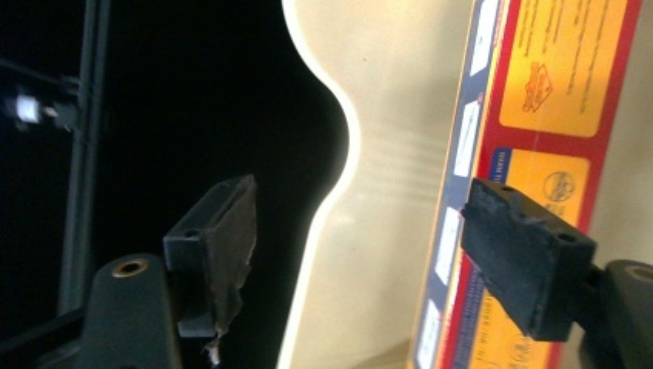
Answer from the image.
### In three-dimensional space, how far apart are the spot at (79, 239) and the spot at (304, 274)?
About 62.7 cm, straight-line.

### Guess how far the spot at (473, 234) is from the lens.
Looks like 11.2 cm.

### The spot at (107, 299) closer than 3.8 cm to the lens? Reply YES or NO.
NO

### distance the spot at (575, 149) and the spot at (107, 299)
Somewhere around 17.7 cm.

### How much distance separates the camera from the spot at (68, 82)?
61.7 cm or so.

